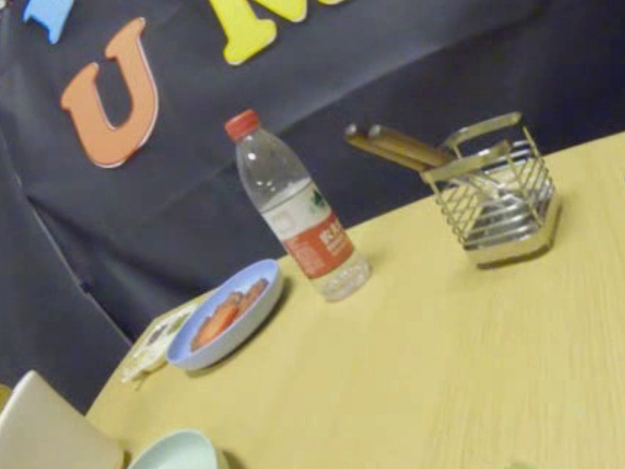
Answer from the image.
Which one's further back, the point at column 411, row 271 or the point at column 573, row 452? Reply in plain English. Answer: the point at column 411, row 271
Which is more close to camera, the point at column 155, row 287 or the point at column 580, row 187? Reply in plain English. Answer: Going with the point at column 580, row 187.
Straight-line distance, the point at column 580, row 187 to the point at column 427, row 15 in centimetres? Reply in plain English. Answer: Close to 42.4 cm.
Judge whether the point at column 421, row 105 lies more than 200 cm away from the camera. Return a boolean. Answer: false
